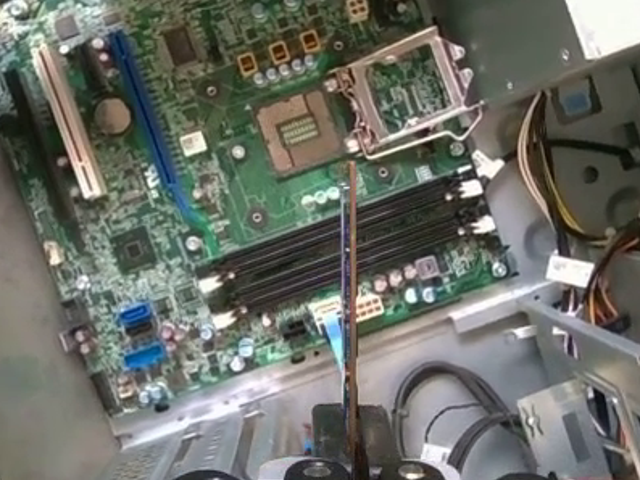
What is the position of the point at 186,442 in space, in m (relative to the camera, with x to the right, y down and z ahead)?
(-0.072, 0.109, 0.344)

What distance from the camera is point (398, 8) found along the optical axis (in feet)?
1.122

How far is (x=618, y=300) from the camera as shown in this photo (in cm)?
34.9

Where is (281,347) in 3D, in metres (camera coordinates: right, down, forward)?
(-0.022, 0.061, 0.362)

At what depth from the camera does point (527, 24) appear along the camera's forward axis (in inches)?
9.85

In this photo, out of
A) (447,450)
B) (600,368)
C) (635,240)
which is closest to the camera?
(600,368)

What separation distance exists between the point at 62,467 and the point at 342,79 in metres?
0.244

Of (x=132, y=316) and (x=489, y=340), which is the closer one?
(x=132, y=316)

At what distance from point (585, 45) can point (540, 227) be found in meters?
0.171

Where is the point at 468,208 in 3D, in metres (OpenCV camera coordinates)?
(0.080, -0.017, 0.346)

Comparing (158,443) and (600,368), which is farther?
(158,443)

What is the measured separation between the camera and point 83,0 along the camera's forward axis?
34.8 cm

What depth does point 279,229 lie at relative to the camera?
1.174 feet

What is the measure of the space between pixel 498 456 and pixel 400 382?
0.072m

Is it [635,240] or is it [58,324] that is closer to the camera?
[635,240]

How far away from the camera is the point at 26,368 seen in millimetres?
301

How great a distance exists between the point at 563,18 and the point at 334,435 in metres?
0.164

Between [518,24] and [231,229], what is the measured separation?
18.3 cm

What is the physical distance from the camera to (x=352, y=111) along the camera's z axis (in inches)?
13.84

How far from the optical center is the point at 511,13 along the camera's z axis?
0.851ft

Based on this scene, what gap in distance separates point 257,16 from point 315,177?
0.093 meters

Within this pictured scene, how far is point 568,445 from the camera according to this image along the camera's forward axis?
1.068ft

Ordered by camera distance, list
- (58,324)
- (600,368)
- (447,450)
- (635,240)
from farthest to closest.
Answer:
(447,450)
(58,324)
(635,240)
(600,368)
